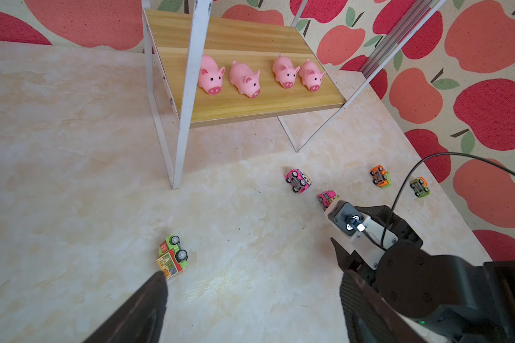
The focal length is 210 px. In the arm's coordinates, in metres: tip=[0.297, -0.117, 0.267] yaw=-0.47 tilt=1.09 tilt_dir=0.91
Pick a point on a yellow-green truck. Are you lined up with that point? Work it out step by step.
Yellow-green truck: at (172, 259)
Spot straight below the gripper: (193, 301)
Gap right in the picture ≈ -0.038 m
Gap up in the picture ≈ 0.044 m
Picture right, in the arm's axes = (cos(yaw), sin(yaw)) = (cos(-0.47), sin(-0.47)) = (0.892, -0.453)
Picture up, in the arm's axes = (-sin(yaw), cos(yaw)) = (0.453, 0.892)
Move = gap right × picture right + gap up × picture up = -0.038 × (0.892, -0.453) + 0.044 × (0.453, 0.892) = (-0.014, 0.056) m
Target = tip + move = (0.297, -0.117) + (-0.014, 0.056) = (0.283, -0.061) m
Length of the move = √((-0.014)² + 0.056²) = 0.058 m
Lined up (within 0.02 m)? 0.058 ≥ 0.02, so no
